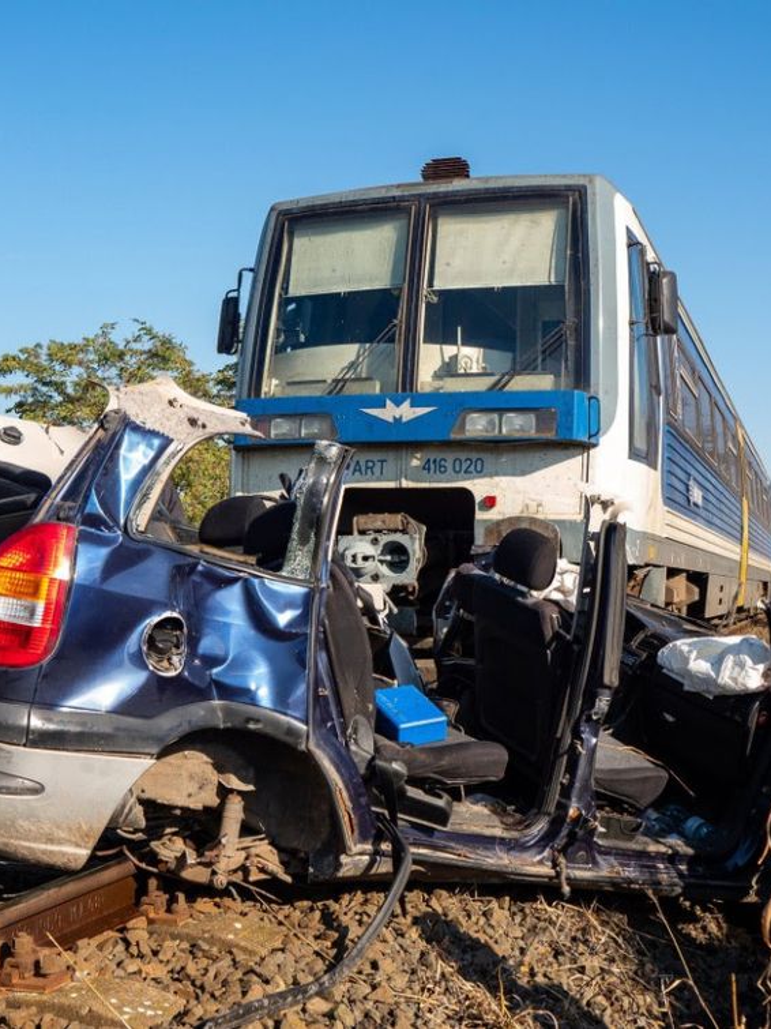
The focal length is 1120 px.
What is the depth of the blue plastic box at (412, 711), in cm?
391.2
